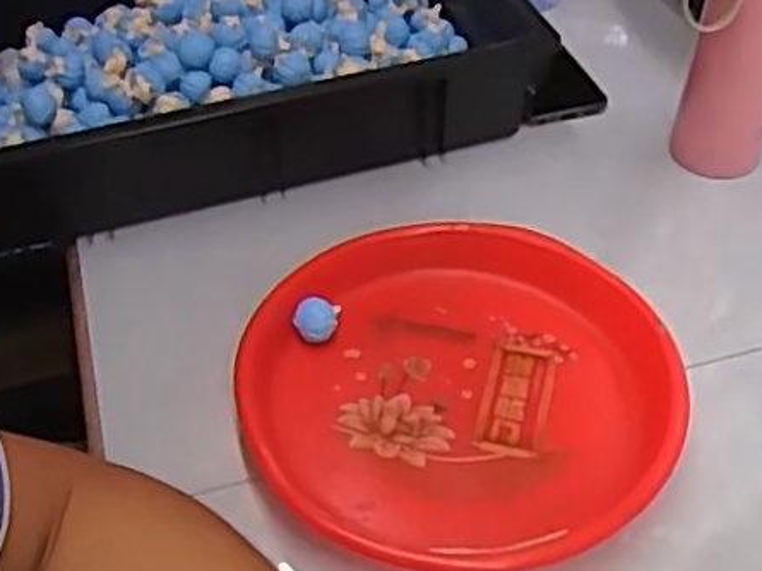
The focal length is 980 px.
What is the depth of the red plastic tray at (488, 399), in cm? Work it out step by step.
Edge pixels: (232, 396), (690, 396)
Actual span: about 27.3 cm
Apparent span = 690 - 232 = 458 px
Depth = focal length * actual span / apparent span = 980 * 27.3 / 458 = 58.4 cm
